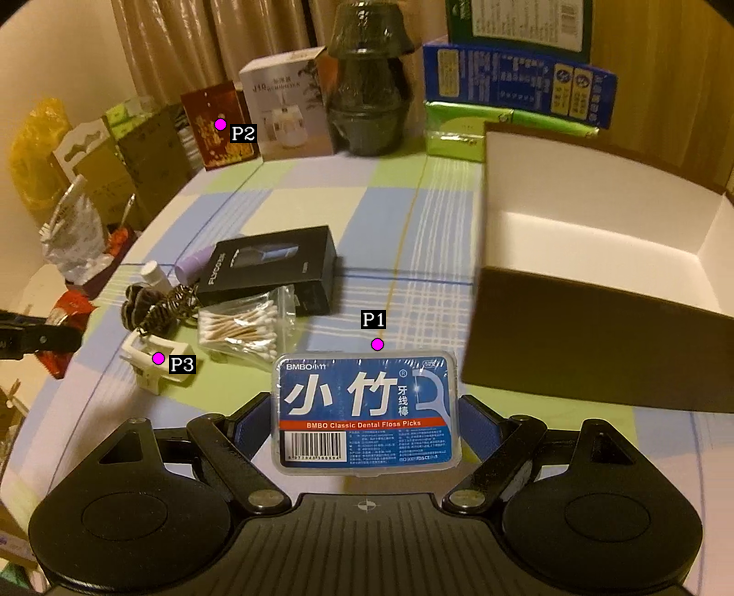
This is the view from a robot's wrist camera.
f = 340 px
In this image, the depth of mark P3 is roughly 28 cm.
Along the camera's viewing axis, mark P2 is 49 cm out.
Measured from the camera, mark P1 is 29 cm away.
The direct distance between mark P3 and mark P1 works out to 21 cm.
